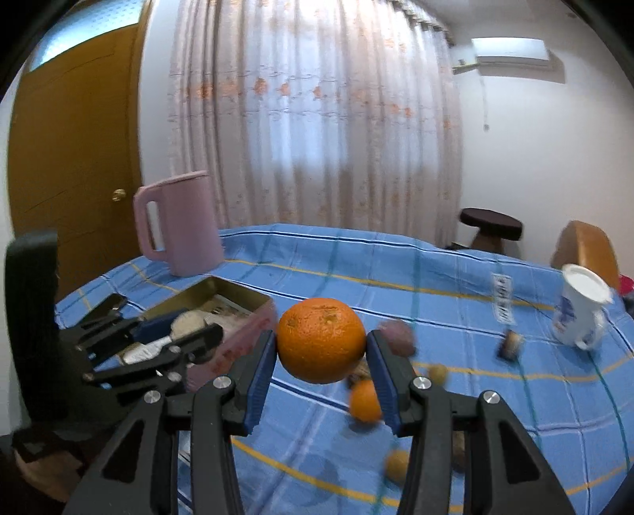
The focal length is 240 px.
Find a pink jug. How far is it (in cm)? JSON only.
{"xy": [183, 199], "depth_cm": 41.7}
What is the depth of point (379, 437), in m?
0.172
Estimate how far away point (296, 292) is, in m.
0.400
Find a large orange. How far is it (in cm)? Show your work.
Position in the image: (320, 333)
Endpoints: (277, 339), (365, 342)
Apparent size = sqrt((365 - 277)^2 + (342 - 339)^2) = 88 px
Physical size: about 4.1 cm
Distance = focal length * physical size / apparent size = 240 * 4.1 / 88 = 11.2 cm
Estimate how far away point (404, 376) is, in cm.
7.7
